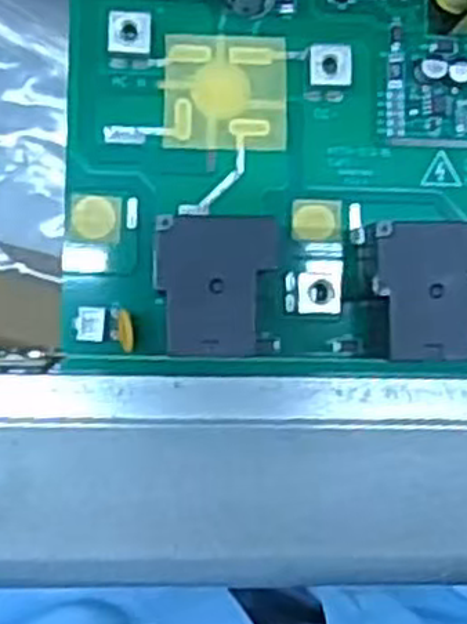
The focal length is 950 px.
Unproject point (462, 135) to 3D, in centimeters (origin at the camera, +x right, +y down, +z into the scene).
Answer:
(5.7, -4.4, 23.5)

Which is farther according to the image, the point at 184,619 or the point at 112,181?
the point at 184,619

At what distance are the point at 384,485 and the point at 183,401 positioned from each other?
0.164ft

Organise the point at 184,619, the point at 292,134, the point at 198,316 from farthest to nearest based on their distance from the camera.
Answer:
the point at 184,619 > the point at 292,134 > the point at 198,316

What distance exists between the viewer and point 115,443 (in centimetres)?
21.6

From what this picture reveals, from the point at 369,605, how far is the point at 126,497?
161mm

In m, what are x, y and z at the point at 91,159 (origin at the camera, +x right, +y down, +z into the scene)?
(-0.034, -0.037, 0.227)

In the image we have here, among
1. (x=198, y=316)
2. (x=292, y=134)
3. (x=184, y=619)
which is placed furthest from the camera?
(x=184, y=619)

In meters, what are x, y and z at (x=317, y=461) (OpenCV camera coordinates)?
(0.019, 0.034, 0.220)

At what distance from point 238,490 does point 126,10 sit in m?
0.117

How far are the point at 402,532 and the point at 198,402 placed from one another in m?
0.055

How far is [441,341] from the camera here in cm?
21.4

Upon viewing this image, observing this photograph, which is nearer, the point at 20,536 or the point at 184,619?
the point at 20,536

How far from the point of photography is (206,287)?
0.210 meters

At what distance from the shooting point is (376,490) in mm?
221

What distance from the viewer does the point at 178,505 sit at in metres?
0.217

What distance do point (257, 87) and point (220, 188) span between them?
0.027 meters

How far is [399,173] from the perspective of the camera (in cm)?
23.4

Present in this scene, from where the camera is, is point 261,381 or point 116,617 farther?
point 116,617

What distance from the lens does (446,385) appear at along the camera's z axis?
229mm

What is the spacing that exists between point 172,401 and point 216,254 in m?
0.036

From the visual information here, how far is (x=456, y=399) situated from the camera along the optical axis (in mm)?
228

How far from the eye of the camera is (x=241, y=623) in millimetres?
331
